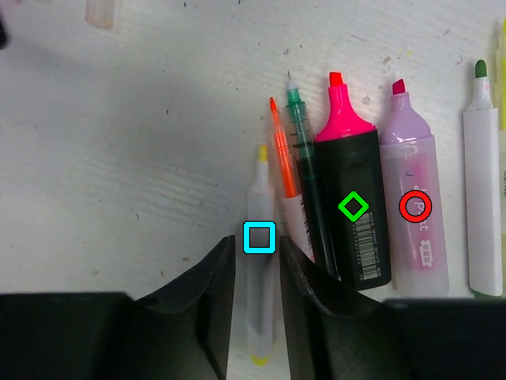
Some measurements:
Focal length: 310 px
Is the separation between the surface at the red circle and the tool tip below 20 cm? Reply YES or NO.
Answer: YES
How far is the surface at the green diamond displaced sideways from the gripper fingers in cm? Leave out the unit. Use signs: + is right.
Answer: 4.3
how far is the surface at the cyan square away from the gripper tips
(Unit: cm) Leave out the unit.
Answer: 0.4
